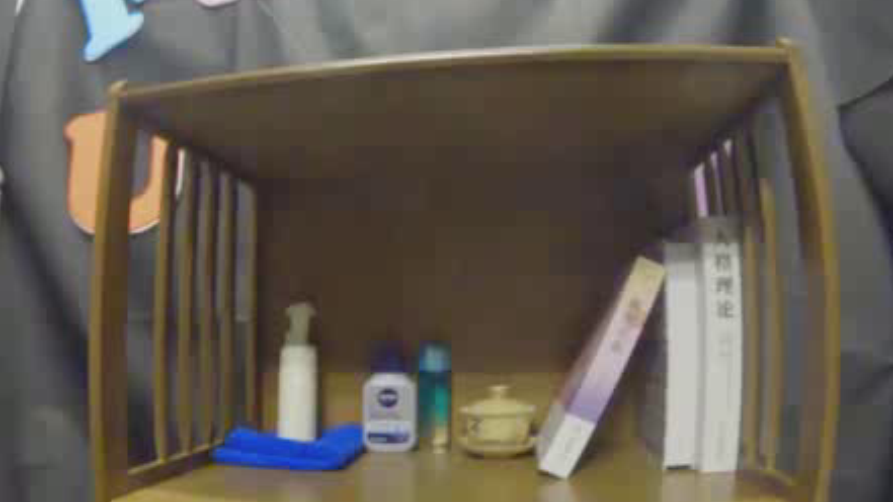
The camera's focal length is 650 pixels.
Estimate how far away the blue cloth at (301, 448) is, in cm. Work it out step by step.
Real span ≈ 15.8 cm
Edges: (215, 450), (361, 447)
Apparent span = √((361 − 215)² + (450 − 447)²) = 146 px
Distance from the camera = focal length × real span ÷ apparent span = 650 × 15.8 ÷ 146 = 70.3 cm
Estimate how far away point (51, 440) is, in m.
1.192
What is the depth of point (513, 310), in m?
0.763
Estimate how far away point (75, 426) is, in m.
1.200
